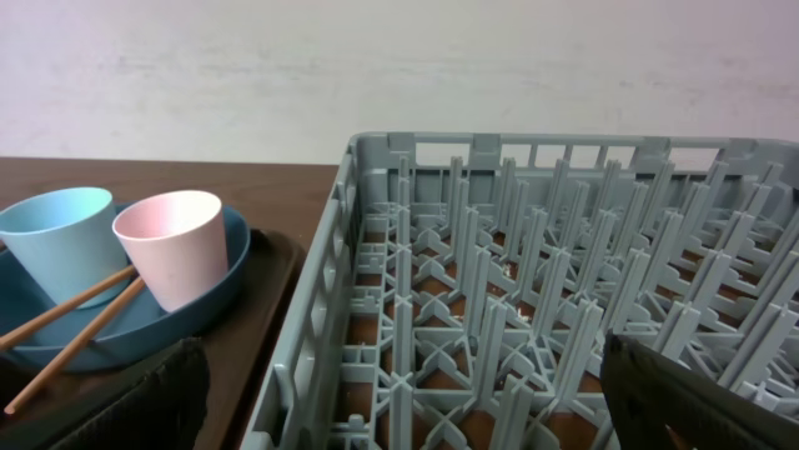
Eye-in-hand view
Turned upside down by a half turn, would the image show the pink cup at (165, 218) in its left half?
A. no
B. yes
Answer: A
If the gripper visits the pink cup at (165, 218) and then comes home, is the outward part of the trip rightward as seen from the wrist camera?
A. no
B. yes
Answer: A
